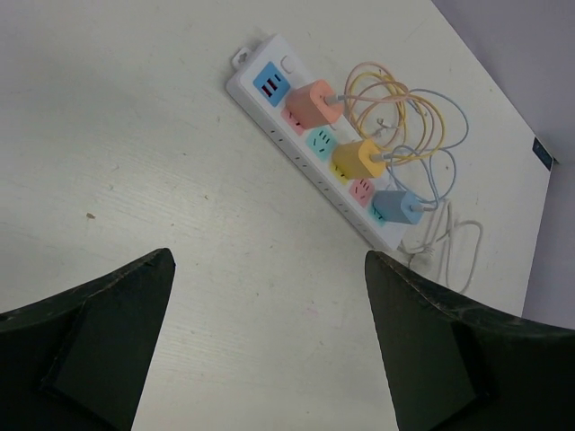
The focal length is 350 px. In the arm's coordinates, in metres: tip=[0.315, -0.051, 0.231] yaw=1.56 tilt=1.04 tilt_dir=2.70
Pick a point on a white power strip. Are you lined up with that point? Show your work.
White power strip: at (272, 71)
Where the gripper would land if it went straight down: (140, 239)
Gap right in the picture ≈ 0.116 m
Gap up in the picture ≈ 0.171 m
Picture right, in the arm's axes = (cos(yaw), sin(yaw)) = (cos(1.56), sin(1.56)) = (0.011, 1.000)
Picture up, in the arm's axes = (-sin(yaw), cos(yaw)) = (-1.000, 0.011)
Move = gap right * picture right + gap up * picture up = 0.116 * (0.011, 1.000) + 0.171 * (-1.000, 0.011) = (-0.170, 0.118) m
New position = tip + move = (0.315, -0.051) + (-0.170, 0.118) = (0.145, 0.067) m
Distance to move = sqrt((-0.170)^2 + 0.118^2) = 0.207 m
Lined up (within 0.02 m)? 0.207 >= 0.02, so no
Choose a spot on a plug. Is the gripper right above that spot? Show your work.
Plug: at (306, 103)
Where the gripper would land if it went straight down: (140, 239)
Gap right in the picture ≈ 0.138 m
Gap up in the picture ≈ 0.133 m
Picture right, in the arm's axes = (cos(yaw), sin(yaw)) = (cos(1.56), sin(1.56)) = (0.011, 1.000)
Picture up, in the arm's axes = (-sin(yaw), cos(yaw)) = (-1.000, 0.011)
Move = gap right * picture right + gap up * picture up = 0.138 * (0.011, 1.000) + 0.133 * (-1.000, 0.011) = (-0.131, 0.139) m
New position = tip + move = (0.315, -0.051) + (-0.131, 0.139) = (0.184, 0.088) m
Distance to move = sqrt((-0.131)^2 + 0.139^2) = 0.191 m
Lined up (within 0.02 m)? 0.191 >= 0.02, so no
